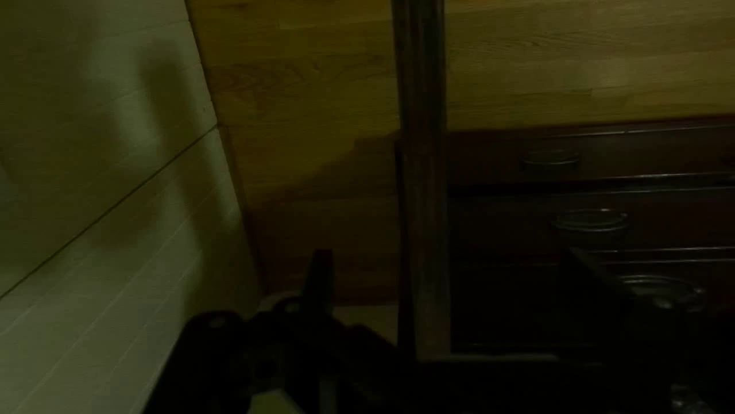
Could you estimate how far point (410, 39) is from the camera?
[1] 6.1 inches
[2] 3.7 inches
[3] 10.0 inches
[1]
Between the board seen at (422, 172) and point (650, 34), which is at greater depth?
[1] the board seen at (422, 172)
[2] point (650, 34)
[2]
Please determine whether point (162, 319) is closer to the camera than point (409, 111).
[1] Yes
[2] No
[2]
What's the range from the camera to point (22, 235)?
[1] 55.9 inches
[2] 20.3 inches
[3] 33.7 inches
[4] 12.3 inches
[2]
Point (371, 305) and point (171, 113): which one is nearer to the camera?
[1] point (371, 305)
[2] point (171, 113)
[2]
